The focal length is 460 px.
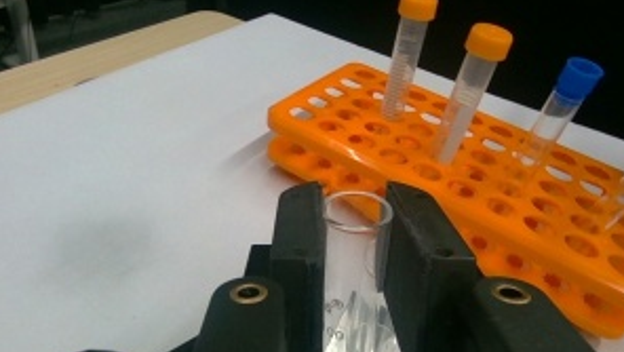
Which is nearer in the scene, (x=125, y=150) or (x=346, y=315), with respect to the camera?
(x=346, y=315)

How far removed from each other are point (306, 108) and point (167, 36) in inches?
11.72

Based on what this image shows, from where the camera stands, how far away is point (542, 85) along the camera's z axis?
108.1cm

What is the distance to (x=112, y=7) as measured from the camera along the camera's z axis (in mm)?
2238

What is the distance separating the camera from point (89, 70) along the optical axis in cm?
44.4

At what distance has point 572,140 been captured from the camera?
43.1 centimetres

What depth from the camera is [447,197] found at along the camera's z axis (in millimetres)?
254

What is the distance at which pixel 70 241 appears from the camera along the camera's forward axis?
0.250m

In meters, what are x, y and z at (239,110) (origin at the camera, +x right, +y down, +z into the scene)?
(-0.061, -0.054, 0.384)

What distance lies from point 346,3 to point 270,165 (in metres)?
1.005

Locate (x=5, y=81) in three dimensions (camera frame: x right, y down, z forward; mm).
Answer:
(-272, -84, 405)

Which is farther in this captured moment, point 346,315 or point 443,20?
point 443,20

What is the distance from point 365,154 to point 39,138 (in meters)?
0.225

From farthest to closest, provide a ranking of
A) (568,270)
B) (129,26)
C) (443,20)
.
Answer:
1. (129,26)
2. (443,20)
3. (568,270)

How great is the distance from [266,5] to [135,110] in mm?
1086

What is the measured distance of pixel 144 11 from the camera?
7.454 ft

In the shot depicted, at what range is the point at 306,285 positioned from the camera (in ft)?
0.250
